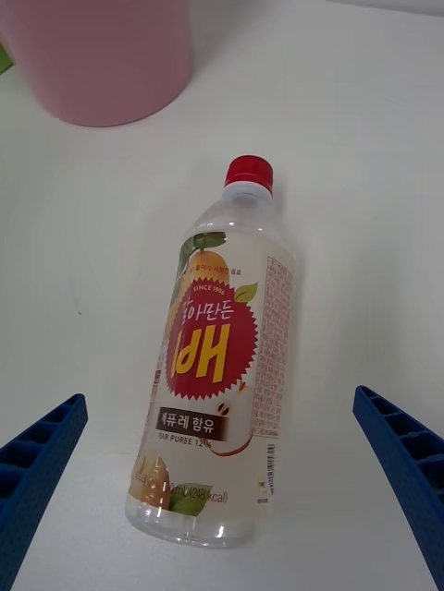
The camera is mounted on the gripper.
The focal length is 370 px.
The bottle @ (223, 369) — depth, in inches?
6

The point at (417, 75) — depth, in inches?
12

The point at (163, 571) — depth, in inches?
7

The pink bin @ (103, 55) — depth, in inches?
10

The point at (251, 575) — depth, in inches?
7

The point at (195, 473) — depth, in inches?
6

